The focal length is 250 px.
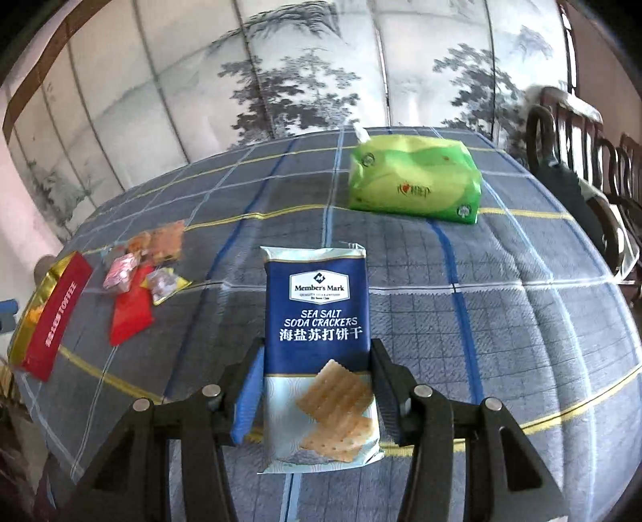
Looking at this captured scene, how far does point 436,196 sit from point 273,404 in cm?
20.2

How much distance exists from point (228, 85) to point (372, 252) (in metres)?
1.000

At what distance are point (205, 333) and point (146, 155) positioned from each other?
4.287 feet

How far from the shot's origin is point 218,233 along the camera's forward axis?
0.264m

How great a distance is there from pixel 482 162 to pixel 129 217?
68.9 centimetres

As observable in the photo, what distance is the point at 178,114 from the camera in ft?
2.681

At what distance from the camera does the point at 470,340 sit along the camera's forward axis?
13.1cm

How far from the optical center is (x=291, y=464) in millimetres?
81

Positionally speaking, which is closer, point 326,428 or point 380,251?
point 326,428

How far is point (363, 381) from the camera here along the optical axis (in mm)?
98

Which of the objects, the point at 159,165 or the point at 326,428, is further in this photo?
the point at 159,165

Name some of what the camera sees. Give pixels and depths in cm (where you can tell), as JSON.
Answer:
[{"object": "box", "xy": [56, 313]}, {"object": "green tissue pack", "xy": [413, 181], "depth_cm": 19.4}, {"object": "checked tablecloth", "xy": [502, 321], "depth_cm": 13.2}]

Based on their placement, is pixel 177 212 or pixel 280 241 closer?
pixel 280 241

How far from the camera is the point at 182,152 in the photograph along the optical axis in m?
0.978

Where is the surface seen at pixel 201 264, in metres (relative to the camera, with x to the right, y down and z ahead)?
(-0.116, -0.014, 0.229)

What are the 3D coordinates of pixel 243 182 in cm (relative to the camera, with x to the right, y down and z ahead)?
(-11.4, -15.0, 35.7)

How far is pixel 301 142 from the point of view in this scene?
451 mm

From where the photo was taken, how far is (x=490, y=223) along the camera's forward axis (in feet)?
0.651
